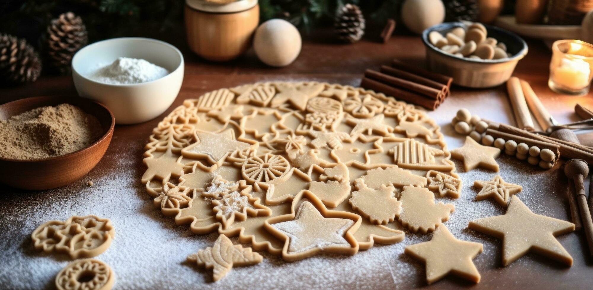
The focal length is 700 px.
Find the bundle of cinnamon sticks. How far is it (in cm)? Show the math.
Position in the image: (409, 84)
Opposite edges: (364, 75), (448, 91)
Size in the image = √((448 - 364)² + (91 - 75)²) = 86 px
Actual size ≈ 11.9 cm
Distance from the camera = focal length × actual size / size in the image = 700 × 11.9 / 86 = 96.9 cm
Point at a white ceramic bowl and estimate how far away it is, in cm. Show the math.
Position in the image: (136, 93)
Opposite edges: (72, 70), (180, 83)
Size in the image = √((180 - 72)² + (83 - 70)²) = 109 px
Actual size ≈ 13.8 cm
Distance from the camera = focal length × actual size / size in the image = 700 × 13.8 / 109 = 88.6 cm
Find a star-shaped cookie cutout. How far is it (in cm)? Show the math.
Position in the image: (526, 233)
Opposite edges: (470, 221), (570, 254)
Size in the image = √((570 - 470)² + (254 - 221)²) = 105 px
Actual size ≈ 11.1 cm
Distance from the camera = focal length × actual size / size in the image = 700 × 11.1 / 105 = 74.0 cm
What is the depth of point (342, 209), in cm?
77.4
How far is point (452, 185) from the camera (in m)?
0.80
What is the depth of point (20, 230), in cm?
74.0
